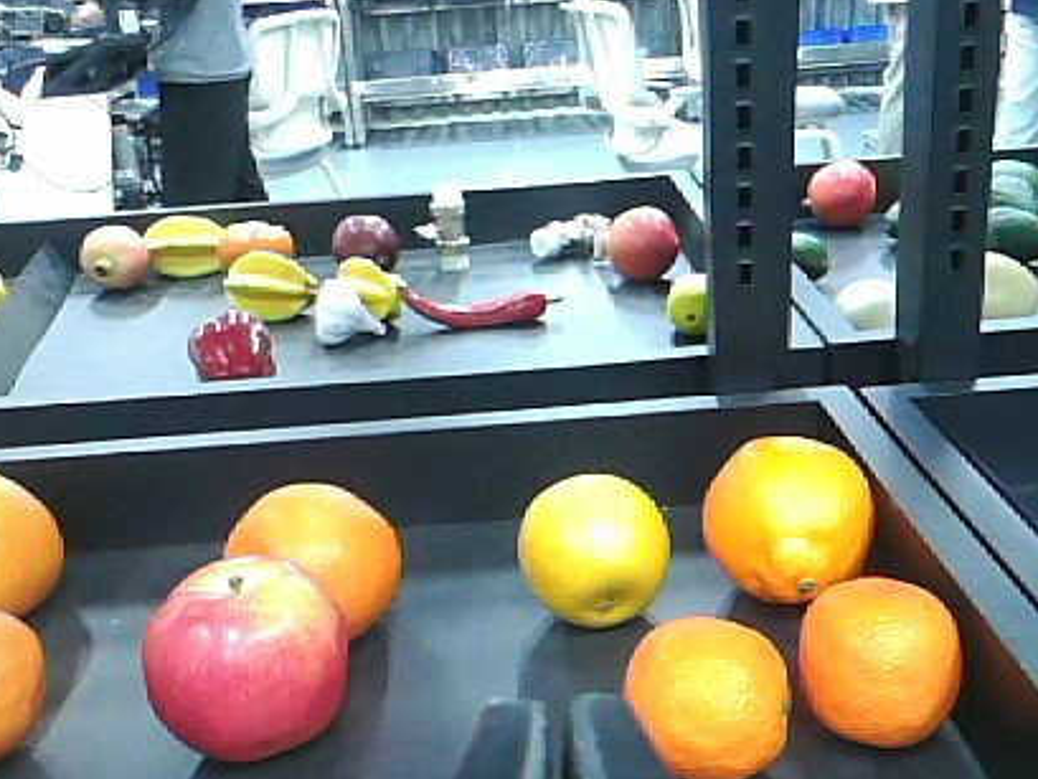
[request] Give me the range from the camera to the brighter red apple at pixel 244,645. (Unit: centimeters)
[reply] 56.7 centimeters
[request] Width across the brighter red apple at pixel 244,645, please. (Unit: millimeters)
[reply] 92 millimeters
